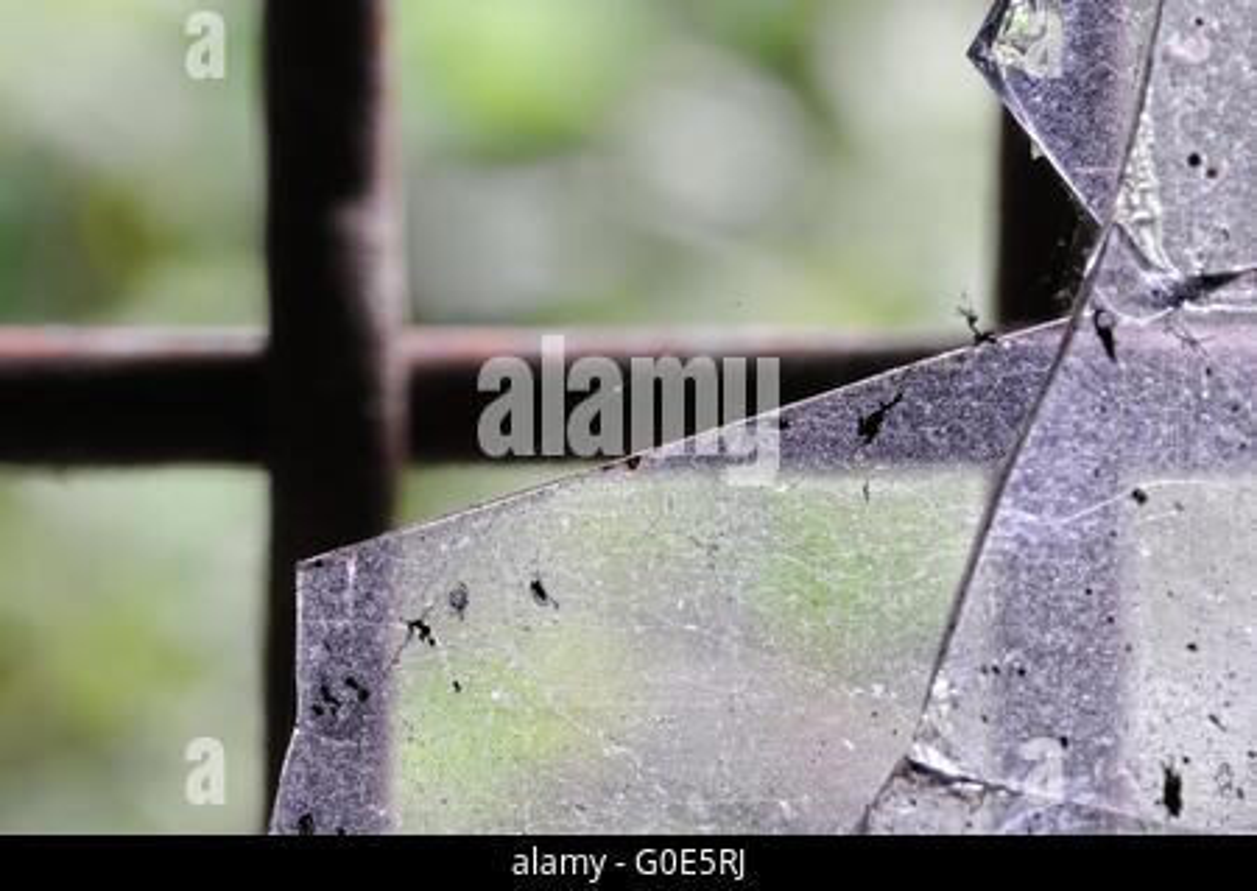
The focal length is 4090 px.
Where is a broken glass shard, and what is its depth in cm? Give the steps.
Position in the image: (660, 629)
Edge pixels: (280, 791), (1046, 372)
Span in pixels = √((1046 - 280)² + (791 - 372)²) = 873 px
True span ≈ 12.0 cm
Distance from the camera = focal length · true span / span in pixels = 4090 · 12.0 / 873 = 56.2 cm
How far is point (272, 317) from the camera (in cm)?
56.7
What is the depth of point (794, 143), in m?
0.576
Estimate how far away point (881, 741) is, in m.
0.559
